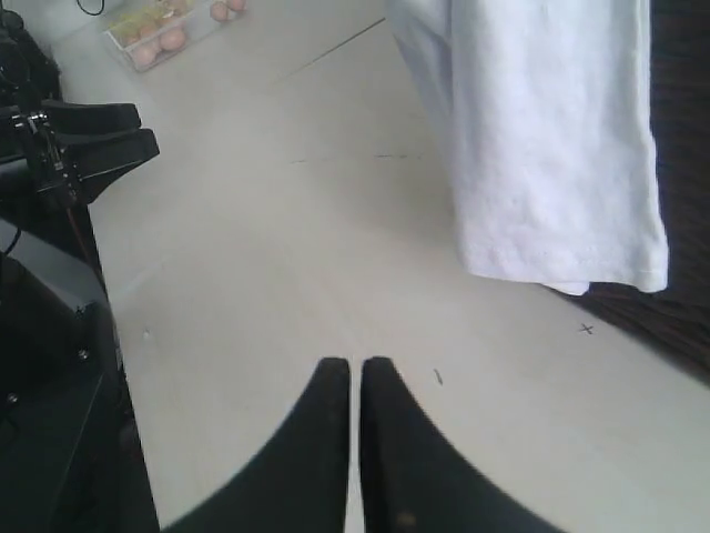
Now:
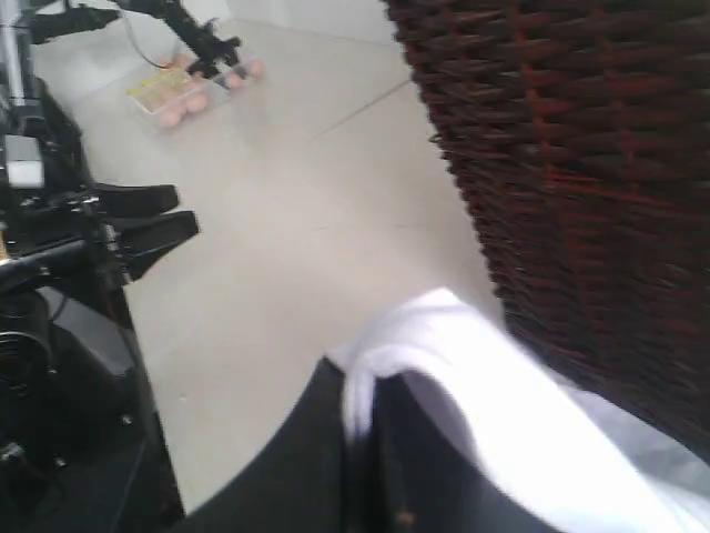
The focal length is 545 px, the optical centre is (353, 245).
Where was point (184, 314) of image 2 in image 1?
[152, 251]
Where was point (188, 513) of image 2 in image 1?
[144, 448]
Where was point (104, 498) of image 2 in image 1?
[59, 433]
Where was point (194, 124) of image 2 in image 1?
[173, 61]
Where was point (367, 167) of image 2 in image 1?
[349, 99]
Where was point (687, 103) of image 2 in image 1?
out of view
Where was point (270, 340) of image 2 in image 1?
[238, 275]
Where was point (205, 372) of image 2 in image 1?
[170, 308]
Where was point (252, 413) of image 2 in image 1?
[215, 348]
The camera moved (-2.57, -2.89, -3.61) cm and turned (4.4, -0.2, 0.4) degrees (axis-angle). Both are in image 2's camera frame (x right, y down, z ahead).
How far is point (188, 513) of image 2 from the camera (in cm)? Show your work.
In image 1: (144, 448)
Lens distortion: small
With the camera's turn undone = (144, 448) rotated by (-4.4, 0.2, -0.4) degrees = (141, 498)
Disparity in x = 141 - 188 = -47 px
Pixels from centre = 141 - 353 = -212 px
Depth = (focal length * move right - pixels from centre * move ahead) / disparity = (545 * (-2.57) - (-212) * (-3.61)) / (-47) = (-1400.65 - 765.32) / (-47) = -2165.97 / (-47) = 46.1 cm
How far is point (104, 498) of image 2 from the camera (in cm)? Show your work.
In image 1: (59, 433)
Lens distortion: small
With the camera's turn undone = (59, 433) rotated by (-4.4, 0.2, -0.4) degrees = (54, 483)
Disparity in x = 54 - 104 = -50 px
Pixels from centre = 54 - 353 = -299 px
Depth = (focal length * move right - pixels from centre * move ahead) / disparity = (545 * (-2.57) - (-299) * (-3.61)) / (-50) = (-1400.65 - 1079.39) / (-50) = -2480.04 / (-50) = 49.6 cm
